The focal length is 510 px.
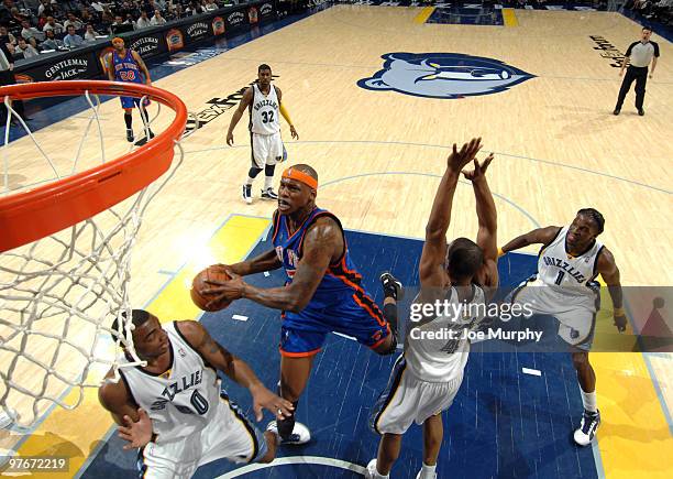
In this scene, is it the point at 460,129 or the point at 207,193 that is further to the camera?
the point at 460,129

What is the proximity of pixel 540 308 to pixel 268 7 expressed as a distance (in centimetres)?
2061

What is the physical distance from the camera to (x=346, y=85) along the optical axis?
12195mm

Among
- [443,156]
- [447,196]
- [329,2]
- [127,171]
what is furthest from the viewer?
[329,2]

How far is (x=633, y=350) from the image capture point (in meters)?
4.41

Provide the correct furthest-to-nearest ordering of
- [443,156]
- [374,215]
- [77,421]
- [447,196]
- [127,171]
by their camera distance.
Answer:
[443,156]
[374,215]
[77,421]
[447,196]
[127,171]

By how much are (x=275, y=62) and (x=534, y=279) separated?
11892 mm

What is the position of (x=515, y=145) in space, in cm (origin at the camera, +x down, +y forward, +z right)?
(-162, 877, 309)

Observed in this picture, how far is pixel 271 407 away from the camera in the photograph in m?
2.64

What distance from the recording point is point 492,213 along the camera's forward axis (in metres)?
2.96

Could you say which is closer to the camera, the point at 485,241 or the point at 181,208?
the point at 485,241

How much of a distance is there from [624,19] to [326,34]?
12781 millimetres

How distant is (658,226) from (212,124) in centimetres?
735

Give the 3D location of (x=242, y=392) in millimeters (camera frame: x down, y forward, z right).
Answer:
(1194, 3965, -735)

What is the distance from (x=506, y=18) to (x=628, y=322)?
20187 millimetres

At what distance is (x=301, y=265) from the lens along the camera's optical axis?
285 centimetres

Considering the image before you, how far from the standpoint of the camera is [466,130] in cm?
945

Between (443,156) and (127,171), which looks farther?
(443,156)

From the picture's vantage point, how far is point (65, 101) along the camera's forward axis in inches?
439

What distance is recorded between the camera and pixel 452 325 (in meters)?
2.65

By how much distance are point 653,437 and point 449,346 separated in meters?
2.09

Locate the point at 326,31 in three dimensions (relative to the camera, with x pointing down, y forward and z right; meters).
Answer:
(-7.64, 18.66, -0.38)

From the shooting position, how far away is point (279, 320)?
185 inches
